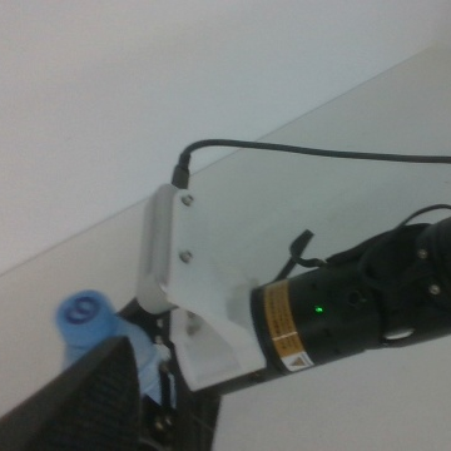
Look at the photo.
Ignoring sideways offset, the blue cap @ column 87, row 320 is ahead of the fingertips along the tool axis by 18.5 centimetres.
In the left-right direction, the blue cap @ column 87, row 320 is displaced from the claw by 12.3 centimetres to the left.
